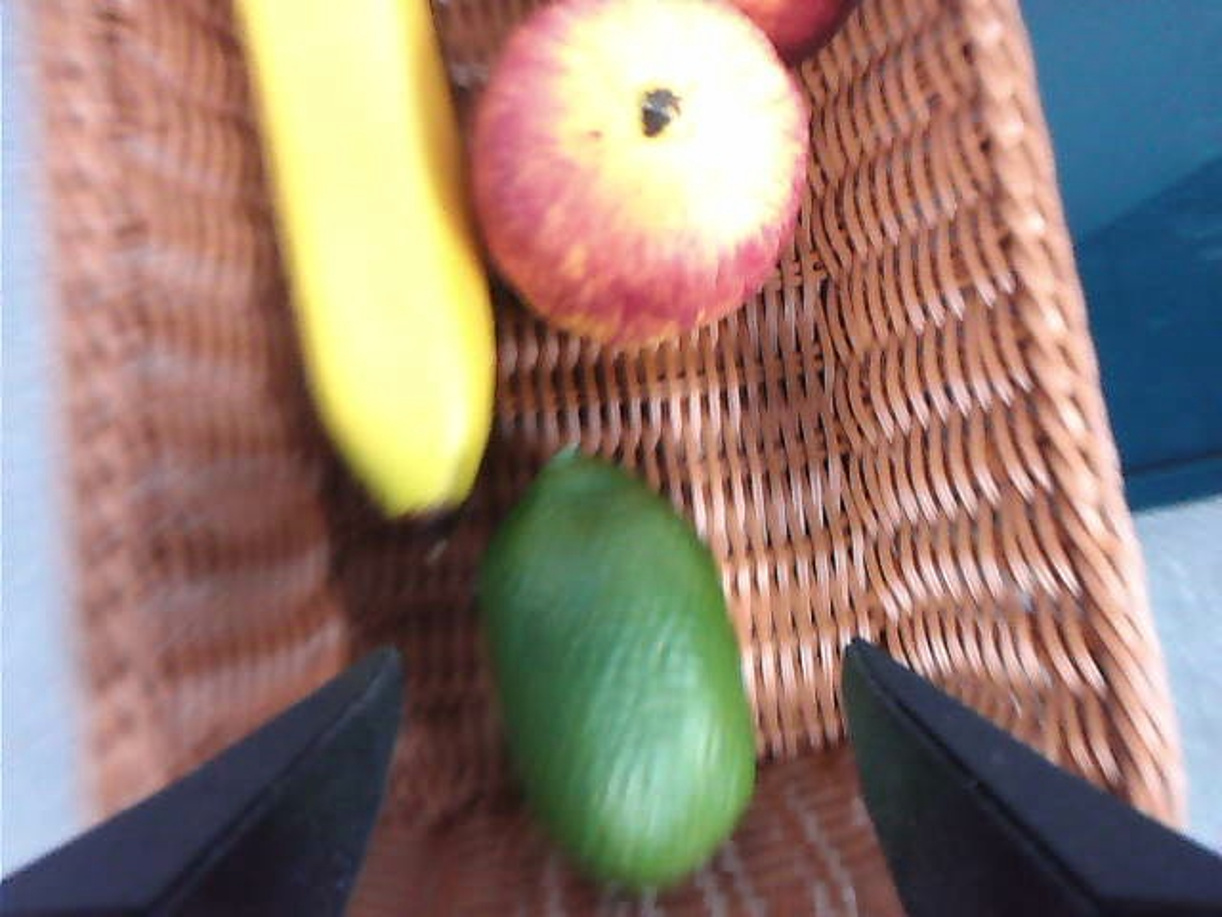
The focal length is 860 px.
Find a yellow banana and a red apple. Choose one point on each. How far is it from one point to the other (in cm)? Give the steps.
Yellow banana: pixel (363, 144), depth ≈ 17.9 cm
Red apple: pixel (638, 144), depth ≈ 16.0 cm
Gap across the image ≈ 5.7 cm
Depth gap = 17.9 − 16.0 = 1.9 cm
Total distance = √(gap across the image² + depth gap²) = √(5.7² + 1.9²) = 6.0 cm
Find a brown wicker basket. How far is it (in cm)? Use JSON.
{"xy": [881, 440], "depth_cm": 21.6}
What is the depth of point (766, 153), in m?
0.164
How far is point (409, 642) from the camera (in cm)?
21.2
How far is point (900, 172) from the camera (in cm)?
20.5
